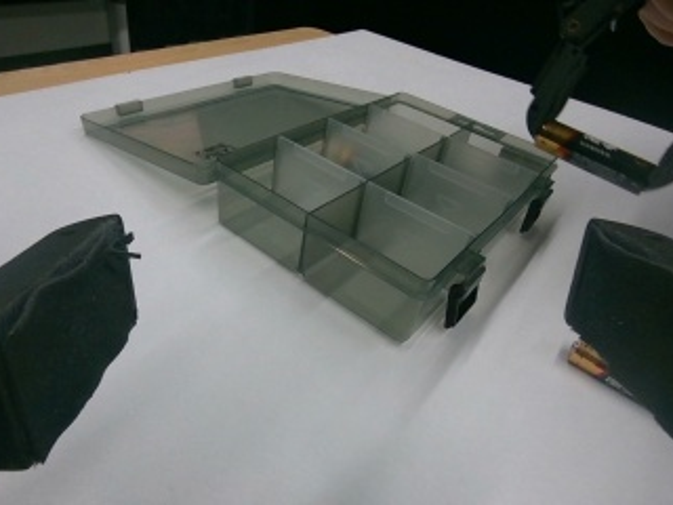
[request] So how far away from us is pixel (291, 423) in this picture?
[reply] 17.2 cm
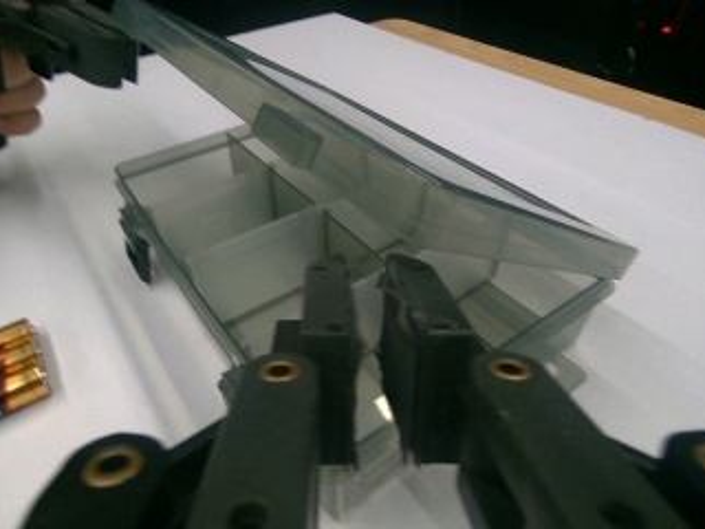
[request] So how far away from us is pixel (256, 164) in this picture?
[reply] 24.7 cm
